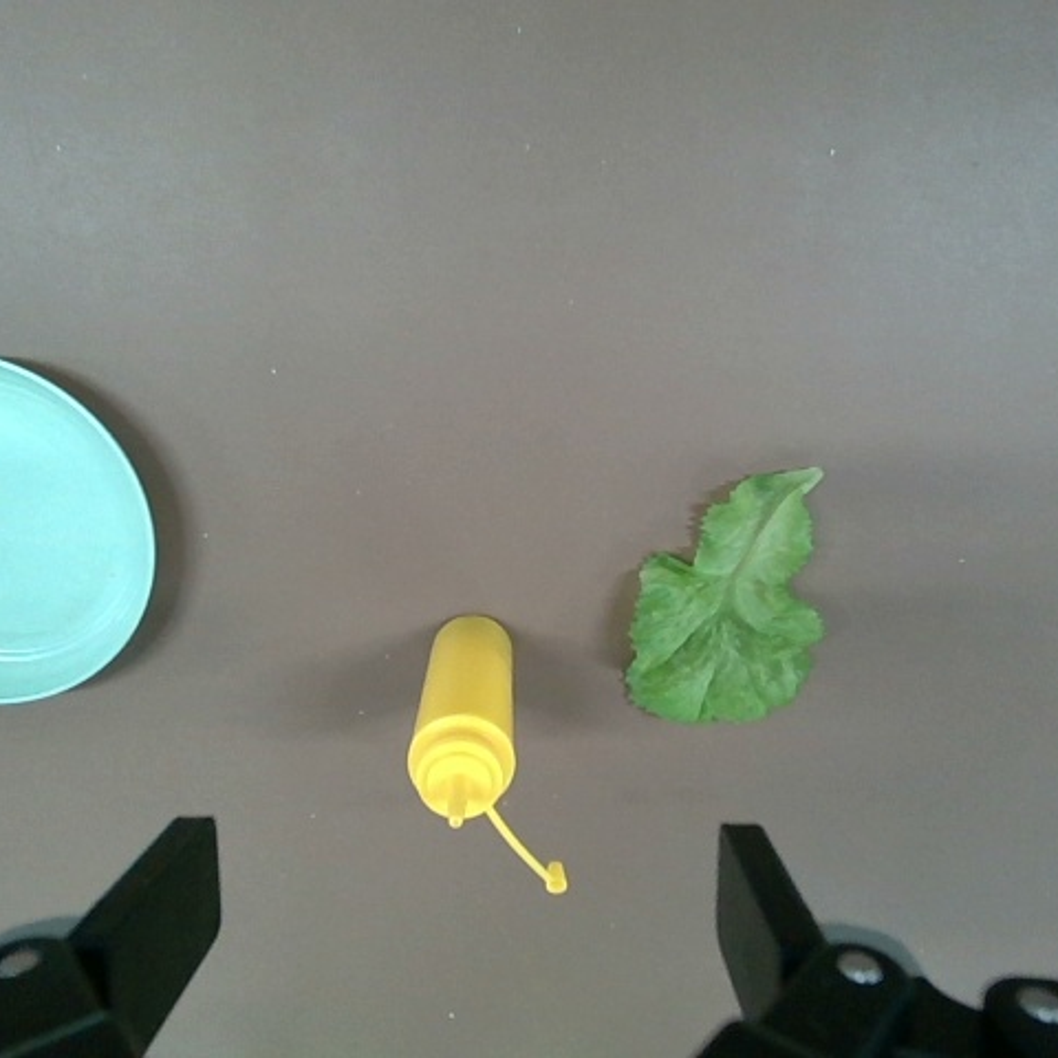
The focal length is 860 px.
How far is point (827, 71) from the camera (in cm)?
43.2
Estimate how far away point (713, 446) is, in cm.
48.2
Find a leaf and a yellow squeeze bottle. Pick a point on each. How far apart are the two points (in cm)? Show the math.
Leaf: at (726, 638), depth ≈ 50.3 cm
Yellow squeeze bottle: at (461, 748), depth ≈ 36.7 cm
Offset in the image plane ≈ 14.8 cm
Depth offset = 50.3 − 36.7 = 13.6 cm
Distance = √(offset in the image plane² + depth offset²) = √(14.8² + 13.6²) = 20.1 cm
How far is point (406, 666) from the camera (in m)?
0.512
